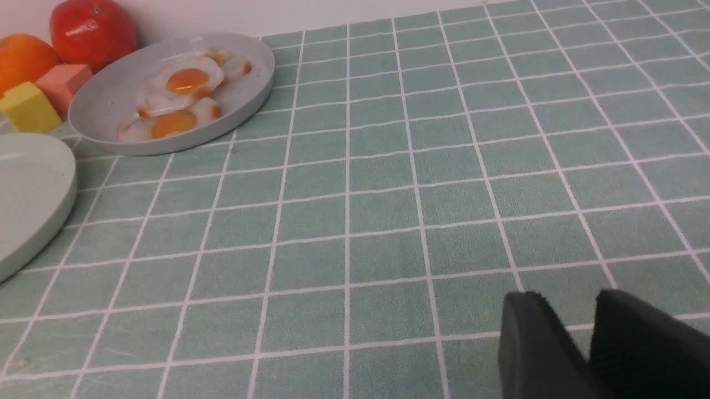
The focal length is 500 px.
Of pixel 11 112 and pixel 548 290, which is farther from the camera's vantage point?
pixel 11 112

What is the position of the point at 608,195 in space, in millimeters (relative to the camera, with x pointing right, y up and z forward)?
(152, 8, 317)

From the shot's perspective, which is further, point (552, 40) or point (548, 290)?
point (552, 40)

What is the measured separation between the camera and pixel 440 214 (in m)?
0.325

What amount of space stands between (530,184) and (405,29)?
0.264 m

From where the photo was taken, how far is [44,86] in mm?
462

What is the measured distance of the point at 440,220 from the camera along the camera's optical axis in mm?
321

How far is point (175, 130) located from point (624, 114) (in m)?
0.355

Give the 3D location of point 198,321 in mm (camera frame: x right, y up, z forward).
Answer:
(-96, -65, 290)

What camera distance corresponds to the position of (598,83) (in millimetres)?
406

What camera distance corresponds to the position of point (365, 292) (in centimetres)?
28.9

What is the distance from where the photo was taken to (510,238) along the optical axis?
30.3 cm

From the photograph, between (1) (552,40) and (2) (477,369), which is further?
(1) (552,40)

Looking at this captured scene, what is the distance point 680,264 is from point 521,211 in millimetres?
89

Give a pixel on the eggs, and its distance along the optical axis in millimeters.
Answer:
(180, 94), 457 millimeters

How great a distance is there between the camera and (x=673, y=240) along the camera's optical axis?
0.286 metres

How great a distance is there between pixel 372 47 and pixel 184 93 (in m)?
0.186

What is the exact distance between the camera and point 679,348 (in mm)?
87
